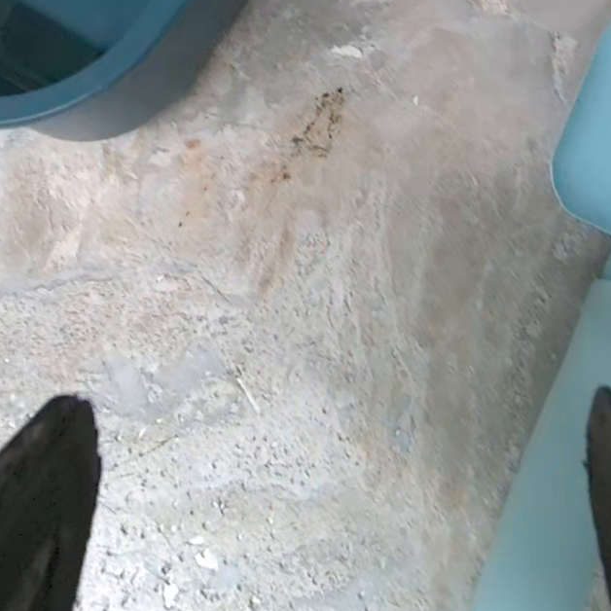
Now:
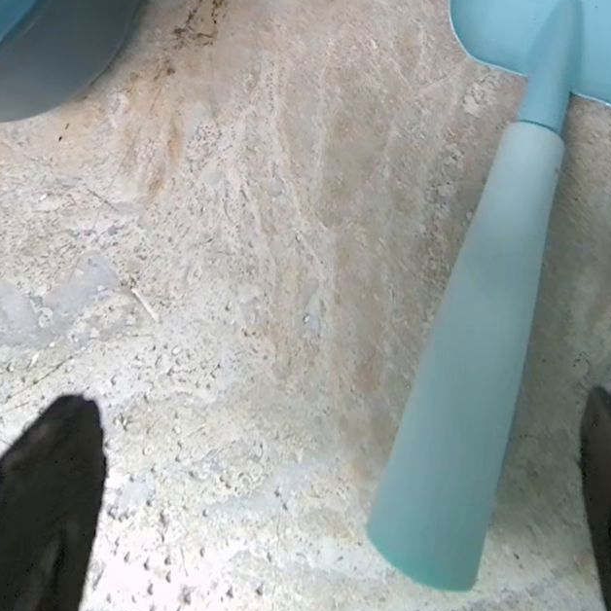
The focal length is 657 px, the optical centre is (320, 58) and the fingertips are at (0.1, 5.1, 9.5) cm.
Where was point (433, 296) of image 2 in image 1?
[516, 429]
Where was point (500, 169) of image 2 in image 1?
[589, 319]
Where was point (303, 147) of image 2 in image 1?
[404, 268]
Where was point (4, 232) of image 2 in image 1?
[122, 305]
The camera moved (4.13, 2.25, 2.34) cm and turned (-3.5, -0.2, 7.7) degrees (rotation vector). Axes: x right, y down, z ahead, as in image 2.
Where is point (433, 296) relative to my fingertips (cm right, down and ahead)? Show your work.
Same point in image 1: (516, 429)
Lens distortion: small
Without the rotation = (516, 429) rotated by (3.5, 0.2, -7.7) degrees = (556, 350)
Parallax in x = 556 - 433 = 123 px
Pixels from centre = 556 - 320 = 236 px
Depth = (focal length × move right - pixels from centre × move ahead) / parallax = (657 × 4.13 - 236 × 2.34) / 123 = (2713.41 - 552.24) / 123 = 2161.17 / 123 = 17.6 cm
Right of the camera ≈ 3.0 cm
Down from the camera ≈ 6.0 cm
Offset = (right, down, depth) - fingertips = (3.0, 6.0, 17.6) - (0.1, 5.1, 9.5) = (2.9, 0.9, 8.1) cm
Between the fingers? no
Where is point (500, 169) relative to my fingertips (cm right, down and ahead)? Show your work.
Same point in image 1: (589, 319)
Lens distortion: small
Without the rotation = (589, 319) rotated by (3.5, 0.2, -7.7) degrees = (615, 237)
Parallax in x = 615 - 500 = 115 px
Pixels from centre = 615 - 320 = 295 px
Depth = (focal length × move right - pixels from centre × move ahead) / parallax = (657 × 4.13 - 295 × 2.34) / 115 = (2713.41 - 690.3) / 115 = 2023.11 / 115 = 17.6 cm
Right of the camera ≈ 4.8 cm
Down from the camera ≈ 2.8 cm
Offset = (right, down, depth) - fingertips = (4.8, 2.8, 17.6) - (0.1, 5.1, 9.5) = (4.7, -2.3, 8.1) cm
Between the fingers? no
